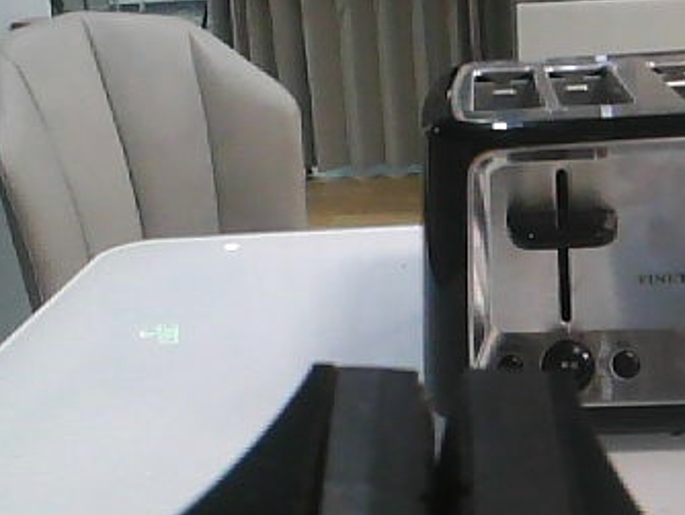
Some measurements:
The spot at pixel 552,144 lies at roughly 483 mm from the camera.
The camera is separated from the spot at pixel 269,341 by 709 mm.
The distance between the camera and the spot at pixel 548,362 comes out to 512 mm.
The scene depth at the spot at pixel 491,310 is 517 mm.
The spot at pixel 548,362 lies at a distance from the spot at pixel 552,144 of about 113 mm.
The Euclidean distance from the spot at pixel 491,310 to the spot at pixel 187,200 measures 1194 mm.
